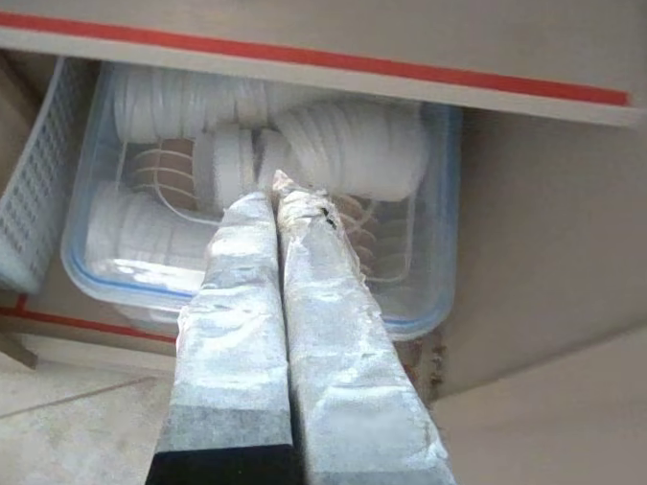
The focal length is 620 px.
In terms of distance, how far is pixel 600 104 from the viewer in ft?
1.046

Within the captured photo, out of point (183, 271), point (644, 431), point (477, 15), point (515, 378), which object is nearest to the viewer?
point (644, 431)

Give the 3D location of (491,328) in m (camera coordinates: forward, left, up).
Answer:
(0.455, -0.114, -0.060)

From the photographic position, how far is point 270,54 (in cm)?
31.3

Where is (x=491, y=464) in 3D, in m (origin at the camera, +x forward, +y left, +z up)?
(0.429, -0.107, -0.145)

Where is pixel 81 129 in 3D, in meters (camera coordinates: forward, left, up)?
(0.642, 0.261, 0.122)

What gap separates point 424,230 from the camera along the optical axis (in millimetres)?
522

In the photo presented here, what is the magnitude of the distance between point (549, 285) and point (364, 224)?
22.2cm

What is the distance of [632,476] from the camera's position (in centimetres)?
27.7

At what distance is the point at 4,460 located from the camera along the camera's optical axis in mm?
670

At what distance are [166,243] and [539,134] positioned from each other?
0.897 ft

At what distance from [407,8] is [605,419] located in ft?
0.726

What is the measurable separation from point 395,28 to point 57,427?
60.0 cm

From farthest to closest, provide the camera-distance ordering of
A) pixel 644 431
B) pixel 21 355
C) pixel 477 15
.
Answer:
pixel 21 355 > pixel 477 15 > pixel 644 431

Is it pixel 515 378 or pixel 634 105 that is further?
pixel 515 378

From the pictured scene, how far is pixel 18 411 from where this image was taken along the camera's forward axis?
692 millimetres

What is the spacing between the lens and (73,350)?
0.634 meters

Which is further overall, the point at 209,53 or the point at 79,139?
the point at 79,139

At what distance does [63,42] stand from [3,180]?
0.287 metres

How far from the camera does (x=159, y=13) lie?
315 mm

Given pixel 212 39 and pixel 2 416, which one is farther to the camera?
pixel 2 416

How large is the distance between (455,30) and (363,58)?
0.173 ft

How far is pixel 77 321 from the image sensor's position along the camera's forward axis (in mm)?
674
